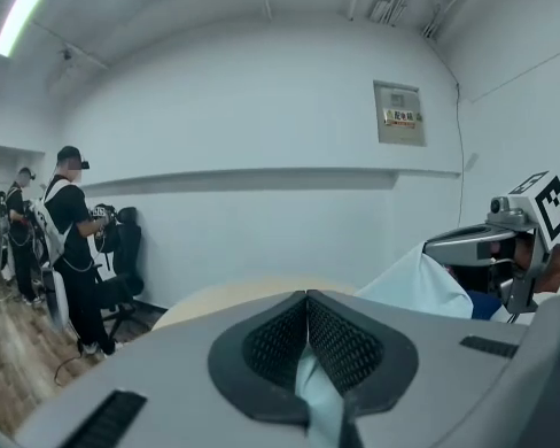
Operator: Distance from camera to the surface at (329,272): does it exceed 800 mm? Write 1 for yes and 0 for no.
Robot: 1
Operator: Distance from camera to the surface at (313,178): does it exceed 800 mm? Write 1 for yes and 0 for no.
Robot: 1
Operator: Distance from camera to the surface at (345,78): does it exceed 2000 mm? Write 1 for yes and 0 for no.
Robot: 0
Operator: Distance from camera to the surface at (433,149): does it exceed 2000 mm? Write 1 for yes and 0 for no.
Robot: 0
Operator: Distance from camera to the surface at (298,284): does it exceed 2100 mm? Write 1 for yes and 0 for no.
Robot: 0
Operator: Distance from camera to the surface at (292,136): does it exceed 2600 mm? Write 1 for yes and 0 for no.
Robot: 0
